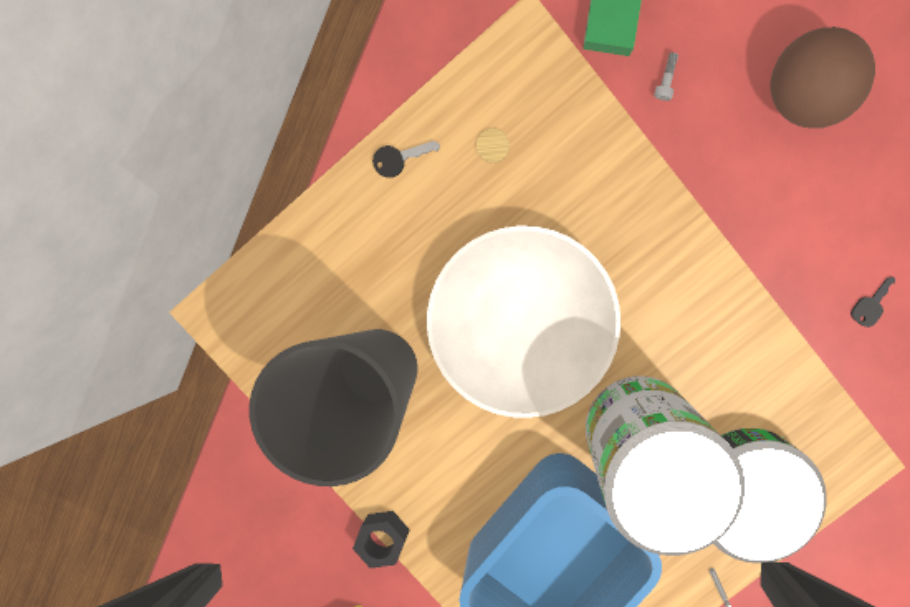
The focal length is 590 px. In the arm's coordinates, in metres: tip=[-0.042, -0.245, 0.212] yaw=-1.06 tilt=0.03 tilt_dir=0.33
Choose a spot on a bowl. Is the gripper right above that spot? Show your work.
Bowl: at (523, 321)
Going straight down, the gripper lands at: (518, 322)
Gap right in the picture ≈ 0.003 m
Gap up in the picture ≈ 0.002 m
Picture right, in the arm's axes = (cos(yaw), sin(yaw)) = (cos(-1.06), sin(-1.06)) = (0.489, -0.872)
Picture up, in the arm's axes = (-sin(yaw), cos(yaw)) = (0.872, 0.489)
Move = gap right × picture right + gap up × picture up = 0.003 × (0.489, -0.872) + 0.002 × (0.872, 0.489) = (0.003, -0.002) m
New position = tip + move = (-0.042, -0.245) + (0.003, -0.002) = (-0.039, -0.247) m
Distance to move = √(0.003² + (-0.002)²) = 0.004 m
Lined up (within 0.02 m)? 0.004 < 0.02, so yes
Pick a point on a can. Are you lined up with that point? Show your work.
Can: at (662, 468)
Going straight down, the gripper lands at: (518, 322)
Gap right in the picture ≈ 0.075 m
Gap up in the picture ≈ -0.060 m
Picture right, in the arm's axes = (cos(yaw), sin(yaw)) = (cos(-1.06), sin(-1.06)) = (0.489, -0.872)
Picture up, in the arm's axes = (-sin(yaw), cos(yaw)) = (0.872, 0.489)
Move = gap right × picture right + gap up × picture up = 0.075 × (0.489, -0.872) + (-0.060) × (0.872, 0.489) = (-0.016, -0.095) m
New position = tip + move = (-0.042, -0.245) + (-0.016, -0.095) = (-0.058, -0.340) m
Distance to move = √((-0.016)² + (-0.095)²) = 0.096 m
Lined up (within 0.02 m)? 0.096 ≥ 0.02, so no
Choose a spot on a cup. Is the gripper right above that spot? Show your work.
Cup: at (333, 406)
Going straight down, the gripper lands at: (518, 322)
Gap right in the picture ≈ -0.118 m
Gap up in the picture ≈ -0.049 m
Picture right, in the arm's axes = (cos(yaw), sin(yaw)) = (cos(-1.06), sin(-1.06)) = (0.489, -0.872)
Picture up, in the arm's axes = (-sin(yaw), cos(yaw)) = (0.872, 0.489)
Move = gap right × picture right + gap up × picture up = -0.118 × (0.489, -0.872) + (-0.049) × (0.872, 0.489) = (-0.100, 0.079) m
New position = tip + move = (-0.042, -0.245) + (-0.100, 0.079) = (-0.142, -0.166) m
Distance to move = √((-0.100)² + 0.079²) = 0.127 m
Lined up (within 0.02 m)? 0.127 ≥ 0.02, so no
